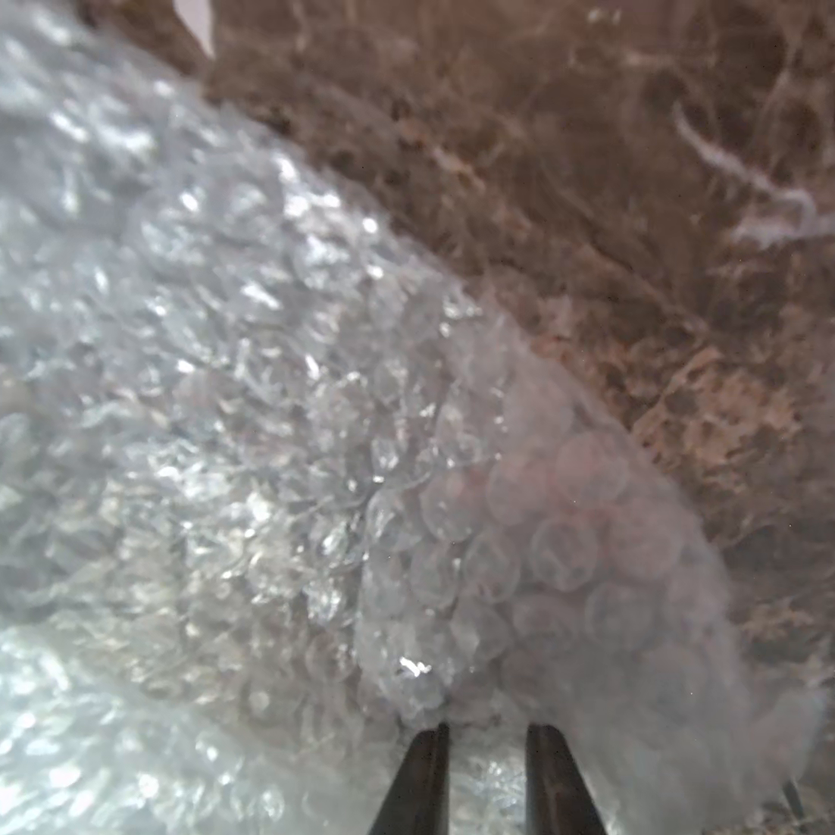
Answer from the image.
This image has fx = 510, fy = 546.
**Give the two-axis move, ignoring depth, that centers the gripper on the bubble wrap at (201, 509).**
left: 4.7 centimetres and up: 4.3 centimetres

